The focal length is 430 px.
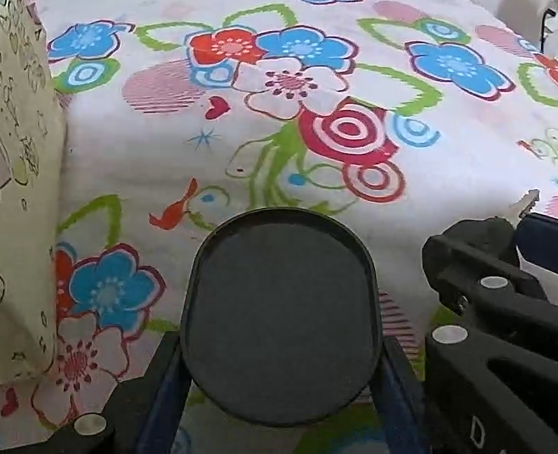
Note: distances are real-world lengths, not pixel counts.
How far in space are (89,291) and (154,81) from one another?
152 millimetres

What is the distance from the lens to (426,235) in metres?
0.178

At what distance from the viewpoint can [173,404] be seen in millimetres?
97

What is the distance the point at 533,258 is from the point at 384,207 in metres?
0.070

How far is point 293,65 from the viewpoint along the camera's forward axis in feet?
0.879

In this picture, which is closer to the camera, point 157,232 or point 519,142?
point 157,232

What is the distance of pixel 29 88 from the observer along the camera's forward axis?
0.151 metres

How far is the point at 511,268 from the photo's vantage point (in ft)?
0.336

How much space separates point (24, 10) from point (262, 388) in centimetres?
18.4

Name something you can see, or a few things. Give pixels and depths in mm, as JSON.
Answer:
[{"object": "flowered tablecloth", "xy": [203, 134], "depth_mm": 218}, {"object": "black oval lid", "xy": [280, 310], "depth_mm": 120}]

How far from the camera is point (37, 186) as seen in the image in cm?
14.3

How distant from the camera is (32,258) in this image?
122 mm

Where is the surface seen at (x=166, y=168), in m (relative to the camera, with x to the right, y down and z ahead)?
(-0.054, -0.028, 0.201)

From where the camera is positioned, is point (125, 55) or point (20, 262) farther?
point (125, 55)

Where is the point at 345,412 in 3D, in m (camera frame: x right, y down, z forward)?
(0.022, 0.060, 0.129)

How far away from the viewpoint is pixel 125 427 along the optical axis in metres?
0.077

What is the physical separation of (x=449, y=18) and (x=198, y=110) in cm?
26.8

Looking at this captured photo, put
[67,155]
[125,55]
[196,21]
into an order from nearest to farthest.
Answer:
[67,155], [125,55], [196,21]
